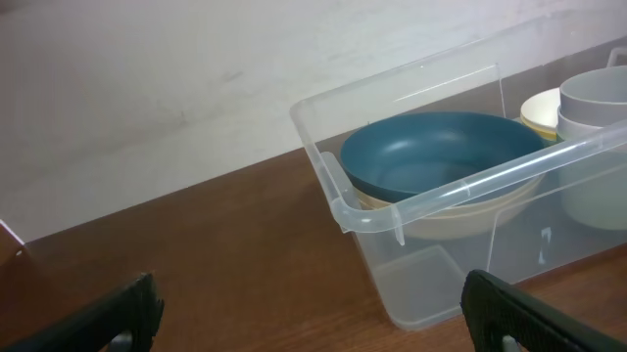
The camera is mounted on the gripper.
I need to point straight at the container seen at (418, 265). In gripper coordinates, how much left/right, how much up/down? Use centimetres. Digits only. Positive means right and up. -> [7.4, -8.3]
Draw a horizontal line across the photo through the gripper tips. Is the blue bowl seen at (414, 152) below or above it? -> above
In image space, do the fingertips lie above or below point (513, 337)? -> above
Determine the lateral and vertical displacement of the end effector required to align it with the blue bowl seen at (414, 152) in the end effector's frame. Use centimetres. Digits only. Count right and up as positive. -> [13.1, -8.3]
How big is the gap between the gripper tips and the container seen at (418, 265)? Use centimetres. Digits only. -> 15.2
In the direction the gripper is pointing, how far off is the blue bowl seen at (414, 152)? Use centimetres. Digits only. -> 32.0
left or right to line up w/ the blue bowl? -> right
